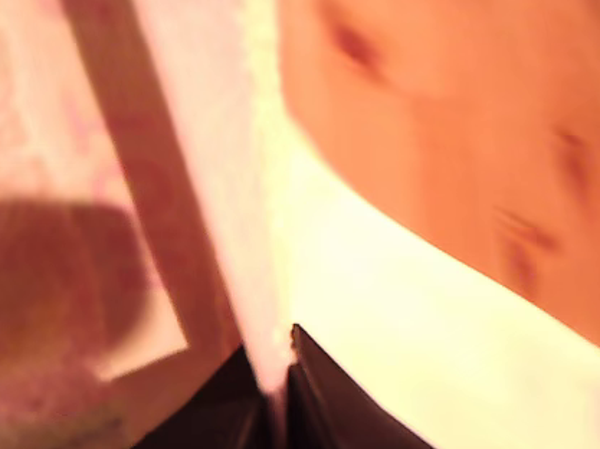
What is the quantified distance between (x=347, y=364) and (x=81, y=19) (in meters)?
0.166

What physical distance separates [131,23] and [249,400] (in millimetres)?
192

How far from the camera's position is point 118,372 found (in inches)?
8.15

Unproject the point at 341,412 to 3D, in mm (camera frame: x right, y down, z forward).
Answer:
(6, 27, 95)

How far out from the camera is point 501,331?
0.290 meters

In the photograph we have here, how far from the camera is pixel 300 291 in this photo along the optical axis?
25.7 centimetres

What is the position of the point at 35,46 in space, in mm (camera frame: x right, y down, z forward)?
(-96, -65, 232)

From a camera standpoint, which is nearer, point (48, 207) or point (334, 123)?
point (48, 207)

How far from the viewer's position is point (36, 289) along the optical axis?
0.207 metres

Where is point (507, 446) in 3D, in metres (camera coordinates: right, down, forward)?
(0.083, 0.089, 0.272)

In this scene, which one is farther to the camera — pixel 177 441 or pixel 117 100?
pixel 117 100

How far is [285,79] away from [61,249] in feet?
0.420

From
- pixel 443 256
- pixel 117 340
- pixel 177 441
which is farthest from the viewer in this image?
pixel 443 256

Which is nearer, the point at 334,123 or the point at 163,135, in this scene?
the point at 163,135

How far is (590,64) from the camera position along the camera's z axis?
37.8cm

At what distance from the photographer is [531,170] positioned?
33.1 centimetres

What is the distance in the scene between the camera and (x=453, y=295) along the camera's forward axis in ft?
0.941

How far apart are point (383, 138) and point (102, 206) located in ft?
0.445

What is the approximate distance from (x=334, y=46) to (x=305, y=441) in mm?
239

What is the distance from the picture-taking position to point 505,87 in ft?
1.132

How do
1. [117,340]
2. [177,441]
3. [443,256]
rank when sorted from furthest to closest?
[443,256] → [117,340] → [177,441]

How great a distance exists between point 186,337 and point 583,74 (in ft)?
0.905

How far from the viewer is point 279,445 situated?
117 mm
